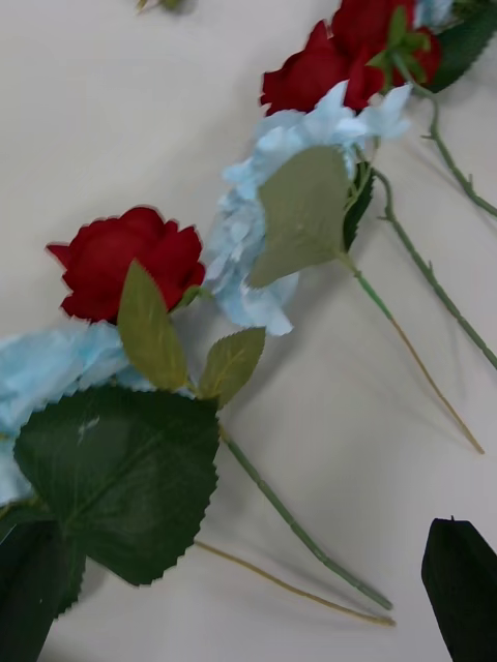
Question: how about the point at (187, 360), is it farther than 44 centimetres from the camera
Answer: No.

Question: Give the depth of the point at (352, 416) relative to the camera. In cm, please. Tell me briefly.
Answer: The depth of the point at (352, 416) is 29.8 centimetres.

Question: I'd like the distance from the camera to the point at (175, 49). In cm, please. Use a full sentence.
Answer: The point at (175, 49) has a depth from the camera of 34.6 centimetres.

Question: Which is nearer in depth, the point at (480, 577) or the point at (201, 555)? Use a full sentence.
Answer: Of the point at (480, 577) and the point at (201, 555), nearest the camera position is the point at (480, 577).

